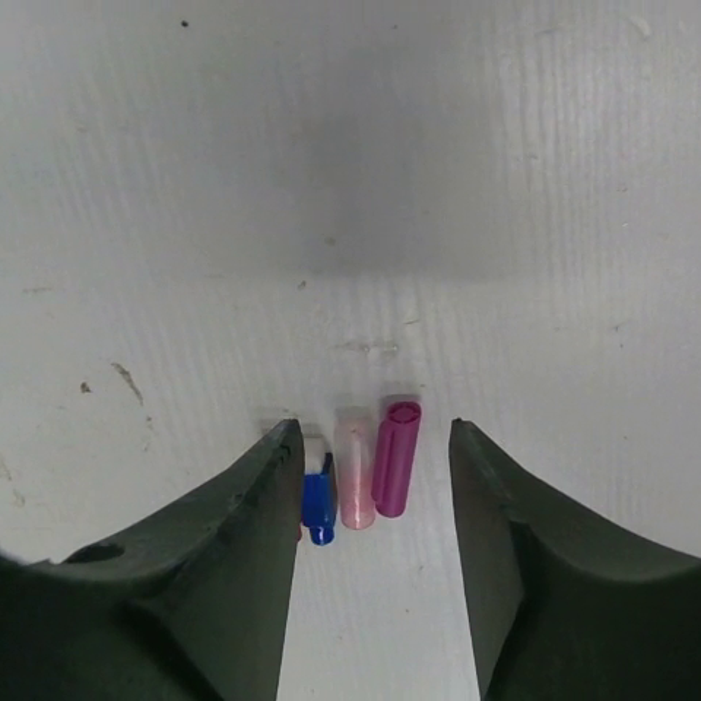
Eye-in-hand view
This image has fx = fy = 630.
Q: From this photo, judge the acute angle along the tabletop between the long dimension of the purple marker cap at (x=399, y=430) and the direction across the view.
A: 85 deg
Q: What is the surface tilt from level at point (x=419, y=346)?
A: 0 deg
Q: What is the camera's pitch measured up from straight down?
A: 26 deg
